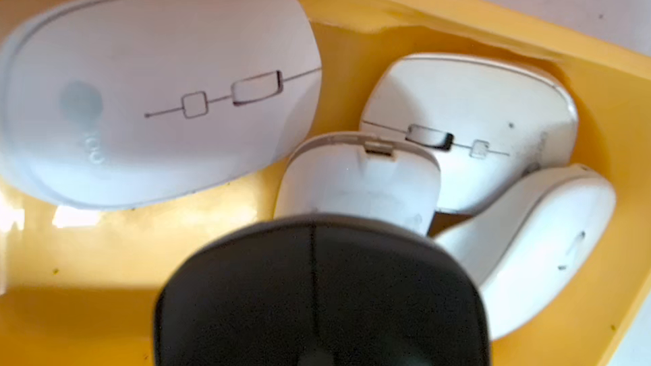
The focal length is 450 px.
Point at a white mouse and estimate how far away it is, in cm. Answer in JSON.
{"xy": [523, 249], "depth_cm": 16.5}
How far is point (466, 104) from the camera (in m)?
0.161
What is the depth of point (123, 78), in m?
0.117
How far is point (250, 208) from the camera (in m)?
0.177
